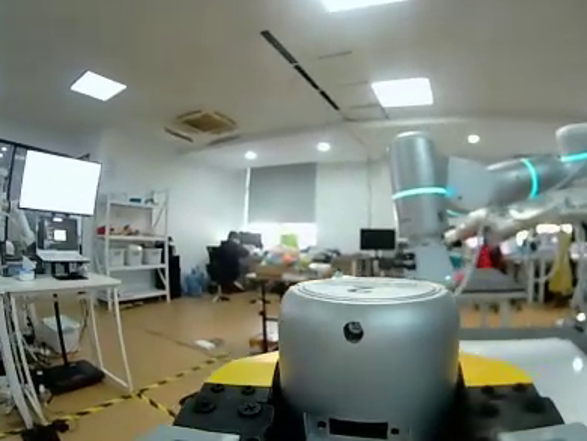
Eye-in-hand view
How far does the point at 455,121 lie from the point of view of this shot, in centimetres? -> The camera is 360.0 centimetres from the point at 455,121.
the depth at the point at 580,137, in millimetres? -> It's 536 millimetres away.
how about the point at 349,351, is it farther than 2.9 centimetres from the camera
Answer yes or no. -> yes
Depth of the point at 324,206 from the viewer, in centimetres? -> That's 525.1 centimetres.
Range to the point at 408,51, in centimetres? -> 239.7 centimetres or so.
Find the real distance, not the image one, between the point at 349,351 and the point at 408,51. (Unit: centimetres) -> Somewhere around 293.6 centimetres.
